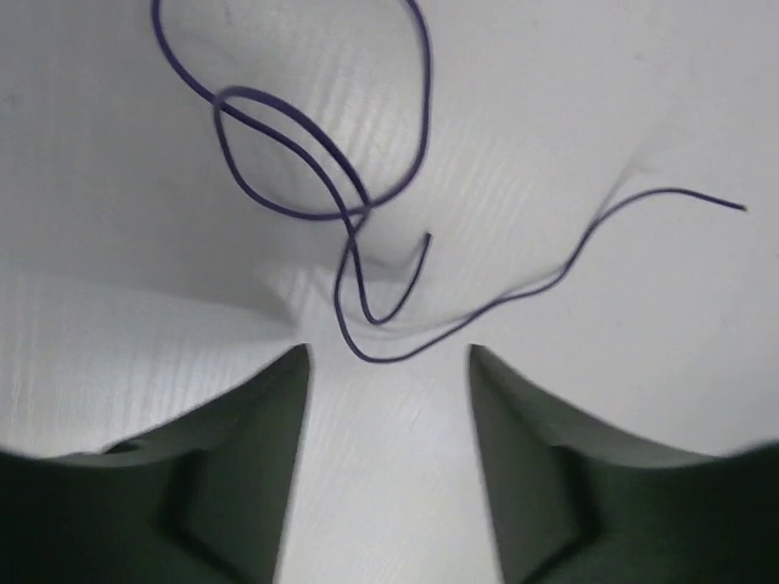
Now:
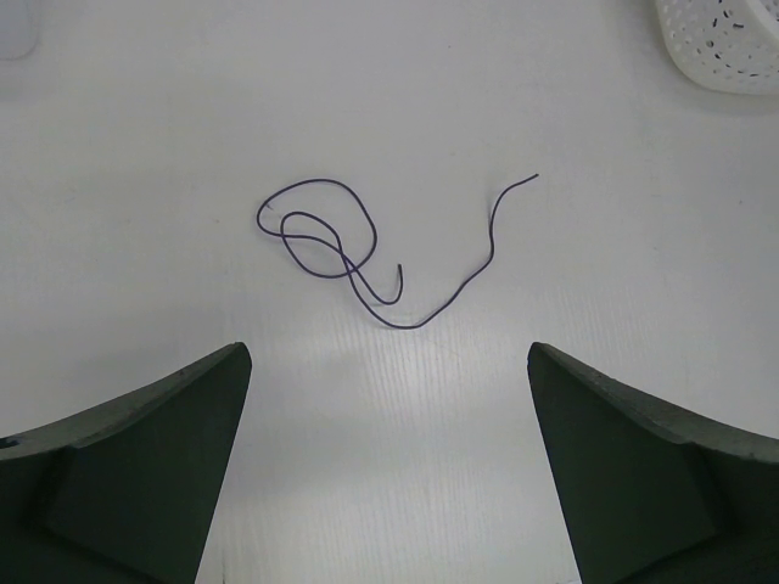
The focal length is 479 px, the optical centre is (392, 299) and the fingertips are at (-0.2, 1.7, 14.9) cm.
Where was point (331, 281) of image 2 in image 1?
[287, 221]
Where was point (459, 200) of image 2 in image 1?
[587, 154]
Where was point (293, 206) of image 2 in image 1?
out of view
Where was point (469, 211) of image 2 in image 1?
[585, 181]
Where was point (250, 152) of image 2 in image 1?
out of view
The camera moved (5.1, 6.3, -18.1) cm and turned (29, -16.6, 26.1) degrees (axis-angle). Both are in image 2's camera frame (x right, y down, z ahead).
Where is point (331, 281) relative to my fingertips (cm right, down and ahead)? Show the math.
In image 1: (287, 221)
Lens distortion: small
Without the rotation = (287, 221) rotated by (-29, 16.6, -26.1) degrees = (457, 488)
Disparity in y = 488 - 281 = 207 px
Pixels from centre = 488 - 299 = 189 px
Depth = (focal length * move down - pixels from centre * move ahead) / disparity = (479 * 6.3 - 189 * (-18.1)) / 207 = (3017.7 - (-3420.9)) / 207 = 6438.6 / 207 = 31.1 cm
Right of the camera = (x - centre x) * depth / focal length = (331 - 392) * 31.1 / 479 = -4.0 cm
Down from the camera = (y - centre y) * depth / focal length = (281 - 299) * 31.1 / 479 = -1.2 cm
From the fingertips = (right, down, depth) - fingertips = (-4.0, -1.2, 31.1) - (-0.2, 1.7, 14.9) = (-3.8, -2.9, 16.2) cm
Would closing now pinch that exact spot? no
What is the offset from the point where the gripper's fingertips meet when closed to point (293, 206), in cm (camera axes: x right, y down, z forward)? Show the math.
In image 1: out of view, so can't triangulate
Depth: about 31.2 cm
Right of the camera = (x - centre x) * depth / focal length = (293 - 392) * 31.2 / 479 = -6.4 cm
Down from the camera = (y - centre y) * depth / focal length = (206 - 299) * 31.2 / 479 = -6.1 cm
From the fingertips = (right, down, depth) - fingertips = (-6.4, -6.1, 31.2) - (-0.2, 1.7, 14.9) = (-6.2, -7.8, 16.3) cm
Would closing now pinch that exact spot? no
